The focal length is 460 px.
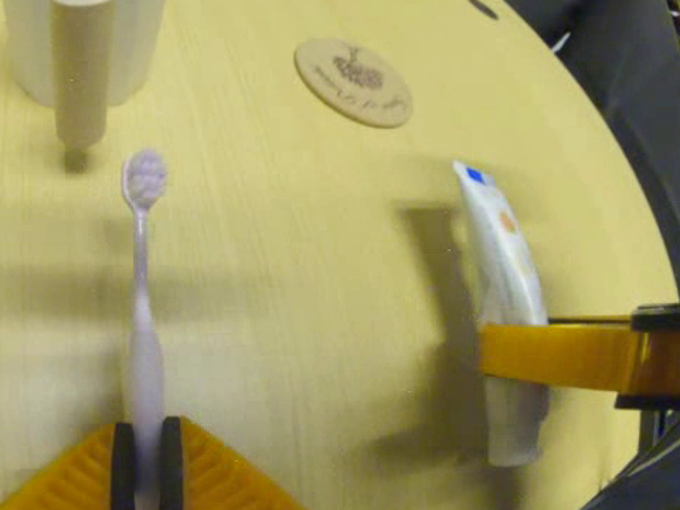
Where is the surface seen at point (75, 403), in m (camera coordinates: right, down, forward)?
(-0.091, 0.064, 0.136)

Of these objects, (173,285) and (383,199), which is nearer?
(173,285)

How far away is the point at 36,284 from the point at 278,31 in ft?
0.817

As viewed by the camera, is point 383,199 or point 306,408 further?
point 383,199

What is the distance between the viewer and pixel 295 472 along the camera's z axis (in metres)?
0.172

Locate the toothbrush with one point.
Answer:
(142, 288)

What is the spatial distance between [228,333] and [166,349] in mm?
28

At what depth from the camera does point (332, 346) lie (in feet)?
0.671

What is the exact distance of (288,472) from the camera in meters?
0.171

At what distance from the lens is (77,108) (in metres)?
0.128

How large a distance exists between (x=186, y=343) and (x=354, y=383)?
8.1 centimetres

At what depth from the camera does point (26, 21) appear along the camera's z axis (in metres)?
0.131

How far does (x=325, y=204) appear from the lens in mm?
236

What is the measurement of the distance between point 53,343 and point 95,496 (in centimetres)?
8.4

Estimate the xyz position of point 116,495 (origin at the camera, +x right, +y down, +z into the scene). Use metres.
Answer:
(-0.045, 0.066, 0.083)

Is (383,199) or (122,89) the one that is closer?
(122,89)

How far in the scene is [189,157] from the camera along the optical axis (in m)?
0.205

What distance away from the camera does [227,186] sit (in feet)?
0.688
